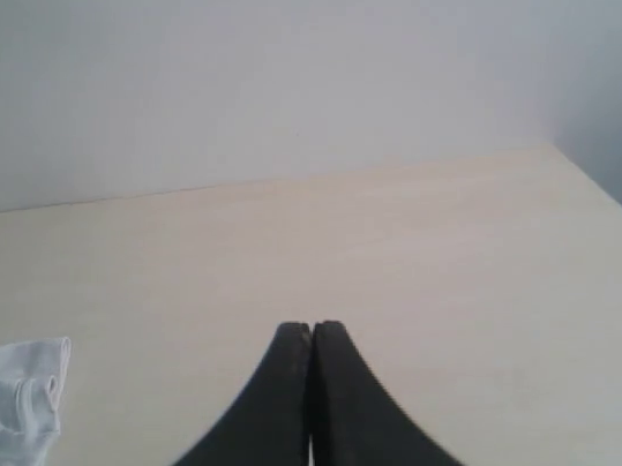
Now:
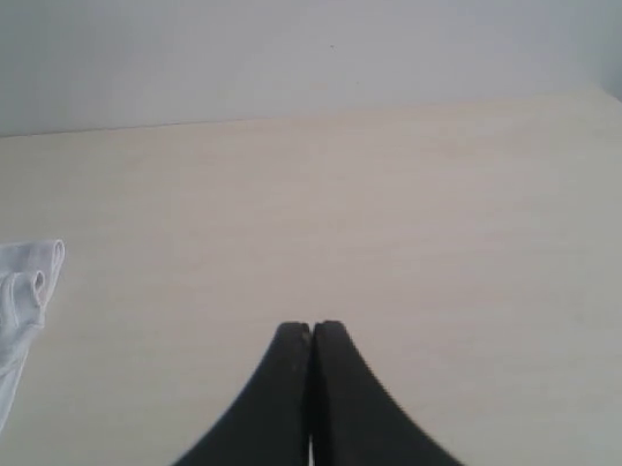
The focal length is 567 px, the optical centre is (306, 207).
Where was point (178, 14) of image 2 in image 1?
[161, 102]
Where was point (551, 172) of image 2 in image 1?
[504, 241]
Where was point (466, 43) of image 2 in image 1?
[427, 114]
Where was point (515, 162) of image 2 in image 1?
[473, 230]
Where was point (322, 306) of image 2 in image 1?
hidden
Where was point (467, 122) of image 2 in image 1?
[431, 186]
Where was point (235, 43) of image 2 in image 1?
[216, 124]
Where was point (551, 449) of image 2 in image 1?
out of view
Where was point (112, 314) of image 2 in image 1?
[119, 411]
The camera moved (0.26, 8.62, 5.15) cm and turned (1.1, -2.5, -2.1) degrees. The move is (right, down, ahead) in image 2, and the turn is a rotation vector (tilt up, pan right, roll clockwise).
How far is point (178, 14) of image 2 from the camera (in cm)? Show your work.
In image 1: (161, 102)
Lens distortion: small
Without the rotation = (161, 102) rotated by (-1.1, 2.5, 2.1) degrees = (191, 109)
Shift in y = 109 - 14 = 95 px
Pixels from centre = 109 - 207 = -98 px
Depth = (focal length * move down - pixels from centre * move ahead) / shift = (567 * 8.62 - (-98) * 5.15) / 95 = (4887.54 - (-504.7)) / 95 = 5392.24 / 95 = 56.8 cm
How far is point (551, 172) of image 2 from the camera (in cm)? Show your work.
In image 1: (504, 241)
Lens distortion: small
Without the rotation = (504, 241) rotated by (-1.1, 2.5, 2.1) degrees = (531, 260)
Shift in y = 260 - 172 = 88 px
Pixels from centre = 260 - 207 = 53 px
Depth = (focal length * move down - pixels from centre * move ahead) / shift = (567 * 8.62 - 53 * 5.15) / 88 = (4887.54 - 272.95) / 88 = 4614.59 / 88 = 52.4 cm
